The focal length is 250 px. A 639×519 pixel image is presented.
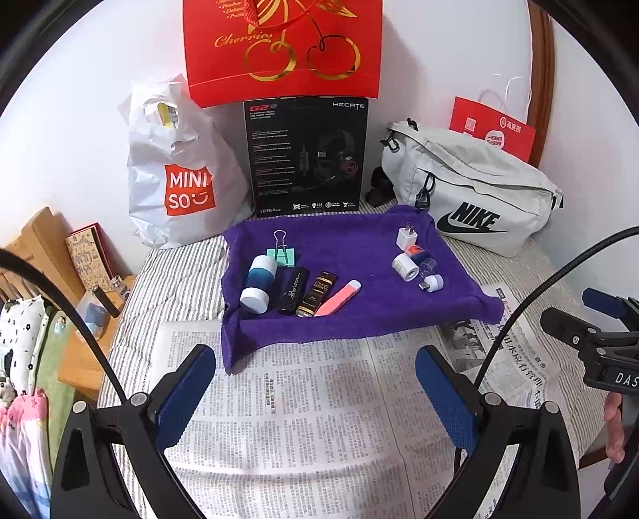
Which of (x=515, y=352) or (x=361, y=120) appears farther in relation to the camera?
(x=361, y=120)

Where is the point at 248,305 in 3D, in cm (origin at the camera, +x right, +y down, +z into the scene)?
(-8.2, 3.3, 29.2)

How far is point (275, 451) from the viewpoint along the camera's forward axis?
0.190m

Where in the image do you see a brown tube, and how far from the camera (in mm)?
[316, 294], 314 mm

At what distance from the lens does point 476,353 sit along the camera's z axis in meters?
0.257

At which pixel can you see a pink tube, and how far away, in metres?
[338, 298], 0.308 metres

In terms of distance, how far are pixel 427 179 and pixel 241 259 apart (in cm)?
33.5

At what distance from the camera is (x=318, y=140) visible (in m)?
0.374

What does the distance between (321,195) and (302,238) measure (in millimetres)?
111

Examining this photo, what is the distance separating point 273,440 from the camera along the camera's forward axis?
0.198m

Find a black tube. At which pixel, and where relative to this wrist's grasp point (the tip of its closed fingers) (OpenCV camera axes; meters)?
[294, 290], offset (-0.027, -0.018, 0.187)

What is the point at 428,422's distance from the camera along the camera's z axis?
0.203 meters

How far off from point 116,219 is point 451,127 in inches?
35.05

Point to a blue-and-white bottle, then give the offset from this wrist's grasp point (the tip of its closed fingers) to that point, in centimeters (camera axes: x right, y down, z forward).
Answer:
[258, 284], offset (-6.9, -2.6, 16.6)

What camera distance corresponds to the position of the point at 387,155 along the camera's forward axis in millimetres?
436

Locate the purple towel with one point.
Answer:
[360,311]

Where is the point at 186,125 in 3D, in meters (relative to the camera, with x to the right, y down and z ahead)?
(-0.170, -0.200, 0.244)

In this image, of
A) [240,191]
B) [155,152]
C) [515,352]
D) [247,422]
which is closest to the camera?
[247,422]

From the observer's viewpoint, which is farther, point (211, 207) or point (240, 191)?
point (240, 191)

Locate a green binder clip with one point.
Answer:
[282,254]

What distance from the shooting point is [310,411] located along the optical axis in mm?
222

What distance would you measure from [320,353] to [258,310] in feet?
0.304

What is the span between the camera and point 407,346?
27.3cm
